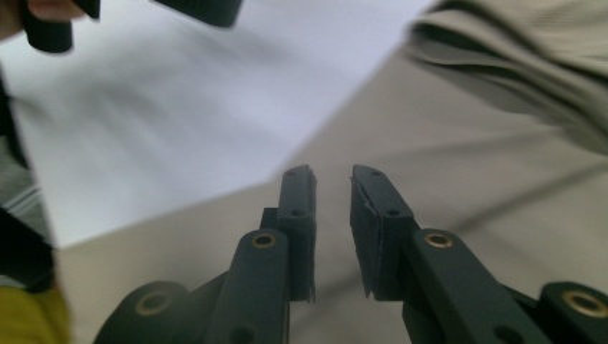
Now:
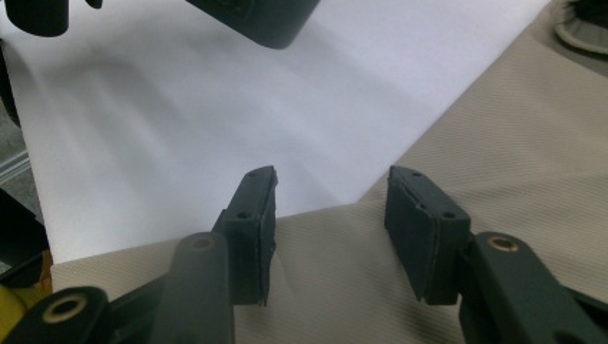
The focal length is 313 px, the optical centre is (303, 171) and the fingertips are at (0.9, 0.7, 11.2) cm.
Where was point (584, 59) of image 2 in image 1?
[436, 69]
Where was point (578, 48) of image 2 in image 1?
[431, 62]
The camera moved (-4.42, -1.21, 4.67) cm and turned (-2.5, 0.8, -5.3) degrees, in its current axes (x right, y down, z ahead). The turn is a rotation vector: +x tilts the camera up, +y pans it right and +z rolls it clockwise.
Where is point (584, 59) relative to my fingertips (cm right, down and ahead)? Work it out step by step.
Match in image 1: (436, 69)
Lens distortion: small
Corrected for the turn = (436, 69) rotated by (2.5, -0.8, 5.3) degrees = (442, 67)
Parallax in x = 442 - 584 = -142 px
Pixels from centre = 442 - 303 = 139 px
Depth = (focal length × move right - pixels from centre × move ahead) / parallax = (313 × (-4.42) - 139 × 4.67) / (-142) = (-1383.46 - 649.13) / (-142) = -2032.59 / (-142) = 14.3 cm
Right of the camera ≈ 13.0 cm
Down from the camera ≈ -5.2 cm
From the fingertips = (right, down, depth) - fingertips = (13.0, -5.2, 14.3) - (0.9, 0.7, 11.2) = (12.1, -5.9, 3.1) cm
Between the fingers? no
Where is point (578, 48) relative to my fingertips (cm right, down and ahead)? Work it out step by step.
Match in image 1: (431, 62)
Lens distortion: small
Corrected for the turn = (431, 62) rotated by (2.5, -0.8, 5.3) degrees = (438, 59)
Parallax in x = 438 - 578 = -140 px
Pixels from centre = 438 - 303 = 135 px
Depth = (focal length × move right - pixels from centre × move ahead) / parallax = (313 × (-4.42) - 135 × 4.67) / (-140) = (-1383.46 - 630.45) / (-140) = -2013.91 / (-140) = 14.4 cm
Right of the camera ≈ 12.8 cm
Down from the camera ≈ -5.7 cm
From the fingertips = (right, down, depth) - fingertips = (12.8, -5.7, 14.4) - (0.9, 0.7, 11.2) = (11.9, -6.4, 3.2) cm
Between the fingers? no
